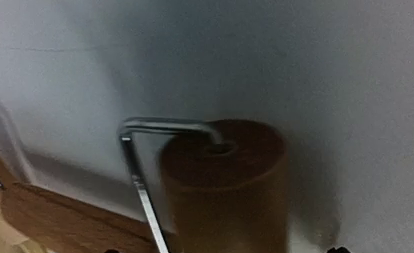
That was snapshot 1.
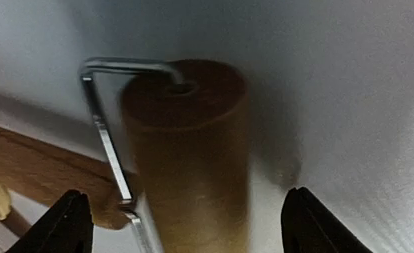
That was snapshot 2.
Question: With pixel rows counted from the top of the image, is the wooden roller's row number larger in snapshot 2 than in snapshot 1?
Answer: No

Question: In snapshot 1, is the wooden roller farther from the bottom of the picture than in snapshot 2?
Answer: No

